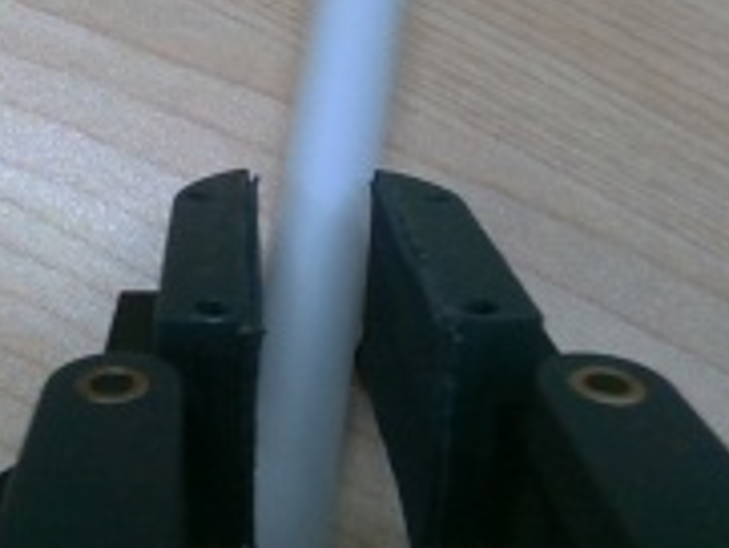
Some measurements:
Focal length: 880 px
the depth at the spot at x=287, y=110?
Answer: 11.8 cm
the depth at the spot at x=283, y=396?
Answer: 9.2 cm
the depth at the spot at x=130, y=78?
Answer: 11.7 cm
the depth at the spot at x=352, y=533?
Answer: 9.6 cm
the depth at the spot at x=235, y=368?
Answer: 7.3 cm
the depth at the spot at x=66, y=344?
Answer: 10.9 cm
